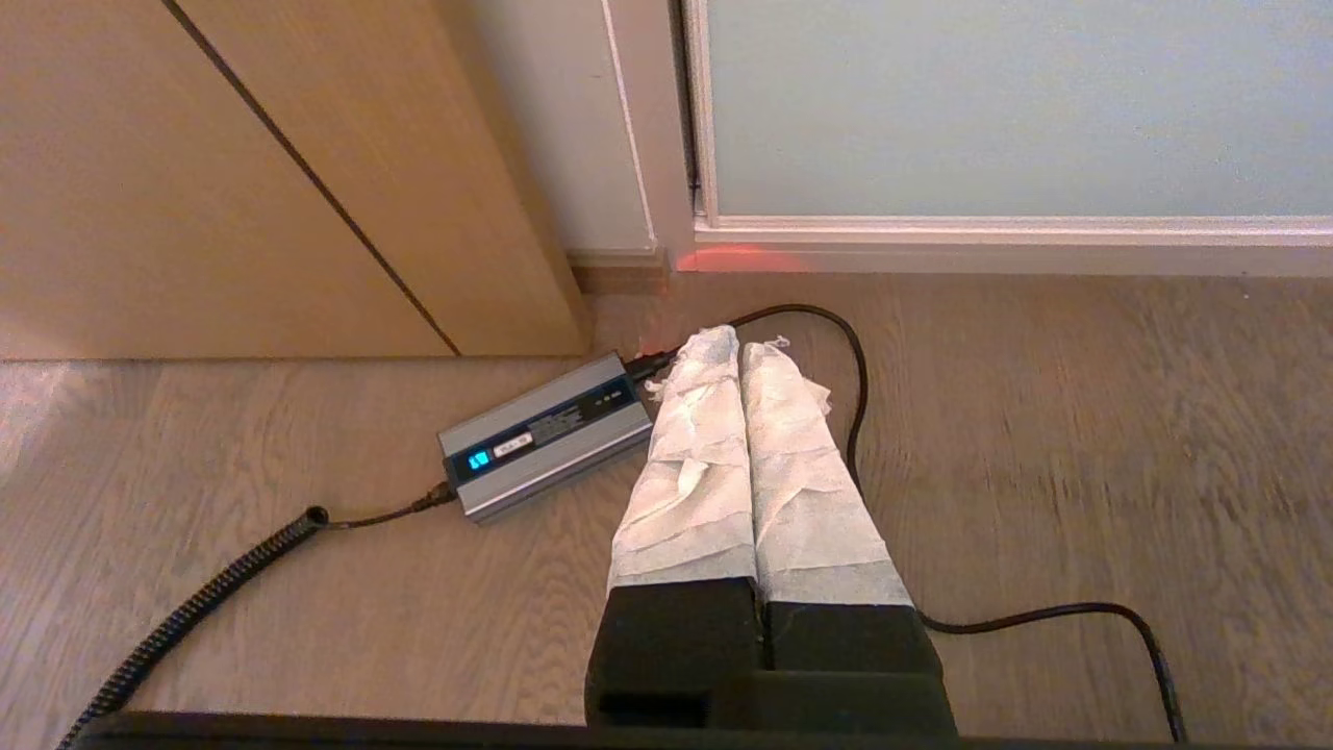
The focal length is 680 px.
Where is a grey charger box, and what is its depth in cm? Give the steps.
Pixel: (544, 439)
Edges: (450, 483), (637, 395)
Apparent size = √((637 - 450)² + (483 - 395)²) = 207 px
Actual size ≈ 22.6 cm
Distance from the camera = focal length · actual size / apparent size = 680 · 22.6 / 207 = 74.2 cm
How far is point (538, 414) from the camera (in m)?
0.763
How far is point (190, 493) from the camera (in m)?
0.830
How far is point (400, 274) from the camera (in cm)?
67.2
